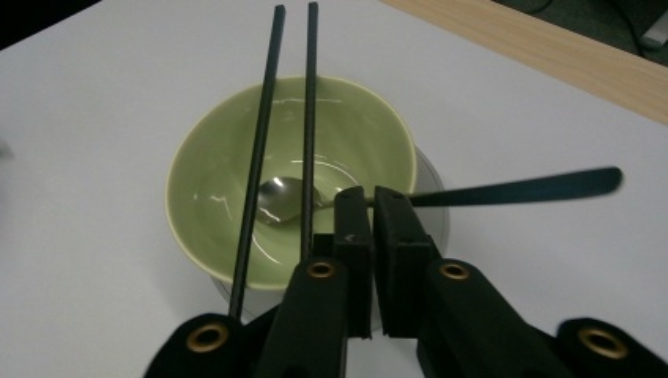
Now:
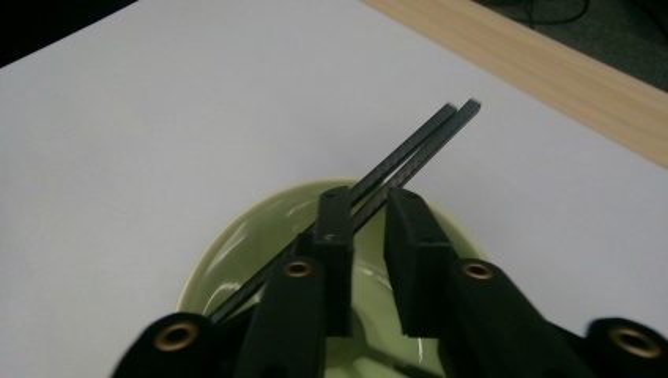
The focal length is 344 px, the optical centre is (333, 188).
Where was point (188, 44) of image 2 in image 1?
[172, 19]
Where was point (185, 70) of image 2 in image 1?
[170, 38]
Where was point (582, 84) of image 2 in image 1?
[512, 32]
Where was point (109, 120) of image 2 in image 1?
[106, 81]
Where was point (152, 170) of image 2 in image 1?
[145, 115]
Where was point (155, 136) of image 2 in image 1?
[147, 90]
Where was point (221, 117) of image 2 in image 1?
[203, 71]
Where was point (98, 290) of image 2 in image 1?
[104, 205]
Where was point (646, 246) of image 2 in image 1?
[552, 139]
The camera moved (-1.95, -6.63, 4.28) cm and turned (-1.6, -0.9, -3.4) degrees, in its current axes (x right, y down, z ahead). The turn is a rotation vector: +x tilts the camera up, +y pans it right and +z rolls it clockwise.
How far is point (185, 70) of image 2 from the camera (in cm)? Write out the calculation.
Match in image 1: (170, 38)
Lens distortion: small
With the camera's turn undone = (170, 38) rotated by (1.6, 0.9, 3.4) degrees = (184, 18)
Shift in y = 18 − 70 = -52 px
Pixels from centre = 18 − 188 = -170 px
Depth = (focal length × move down − pixels from centre × move ahead) ÷ shift = (344 × (-6.63) − (-170) × 4.28) ÷ (-52) = (-2280.72 − (-727.6)) ÷ (-52) = -1553.12 ÷ (-52) = 29.9 cm
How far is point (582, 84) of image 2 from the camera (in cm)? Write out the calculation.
Match in image 1: (512, 32)
Lens distortion: small
With the camera's turn undone = (512, 32) rotated by (1.6, 0.9, 3.4) degrees = (531, 30)
Shift in y = 30 − 84 = -54 px
Pixels from centre = 30 − 188 = -158 px
Depth = (focal length × move down − pixels from centre × move ahead) ÷ shift = (344 × (-6.63) − (-158) × 4.28) ÷ (-54) = (-2280.72 − (-676.24)) ÷ (-54) = -1604.48 ÷ (-54) = 29.7 cm
